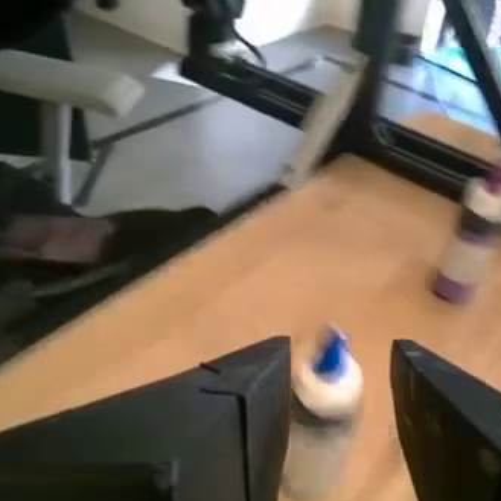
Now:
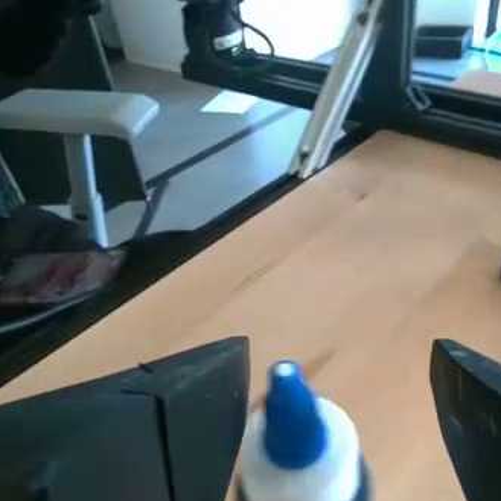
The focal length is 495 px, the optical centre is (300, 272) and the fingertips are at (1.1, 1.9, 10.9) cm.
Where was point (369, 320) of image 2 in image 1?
[336, 310]
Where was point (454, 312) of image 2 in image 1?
[397, 309]
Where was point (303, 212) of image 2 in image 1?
[288, 219]
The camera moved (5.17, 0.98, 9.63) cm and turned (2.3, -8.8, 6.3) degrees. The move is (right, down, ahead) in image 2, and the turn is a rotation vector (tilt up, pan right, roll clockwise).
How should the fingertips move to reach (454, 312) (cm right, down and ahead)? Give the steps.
Same point in image 1: (397, 309)
Lens distortion: small
With the camera's turn undone = (397, 309) rotated by (-2.3, 8.8, -6.3) degrees = (484, 315)
Parallax in x = 484 - 454 = 30 px
Pixels from centre = 484 - 300 = 184 px
Depth = (focal length × move right - pixels from centre × move ahead) / parallax = (495 × 5.17 - 184 × 9.63) / 30 = (2559.15 - 1771.92) / 30 = 787.23 / 30 = 26.2 cm
Right of the camera = (x - centre x) × depth / focal length = (454 - 300) × 26.2 / 495 = 8.2 cm
Down from the camera = (y - centre y) × depth / focal length = (312 - 272) × 26.2 / 495 = 2.1 cm
Offset = (right, down, depth) - fingertips = (8.2, 2.1, 26.2) - (1.1, 1.9, 10.9) = (7.1, 0.2, 15.3) cm
Between the fingers? no
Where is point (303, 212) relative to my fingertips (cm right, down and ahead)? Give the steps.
Same point in image 1: (288, 219)
Lens distortion: small
With the camera's turn undone = (288, 219) rotated by (-2.3, 8.8, -6.3) degrees = (359, 236)
Parallax in x = 359 - 303 = 56 px
Pixels from centre = 359 - 300 = 59 px
Depth = (focal length × move right - pixels from centre × move ahead) / parallax = (495 × 5.17 - 59 × 9.63) / 56 = (2559.15 - 568.17) / 56 = 1990.98 / 56 = 35.6 cm
Right of the camera = (x - centre x) × depth / focal length = (303 - 300) × 35.6 / 495 = 0.2 cm
Down from the camera = (y - centre y) × depth / focal length = (212 - 272) × 35.6 / 495 = -4.3 cm
Offset = (right, down, depth) - fingertips = (0.2, -4.3, 35.6) - (1.1, 1.9, 10.9) = (-0.9, -6.2, 24.7) cm
Between the fingers? no
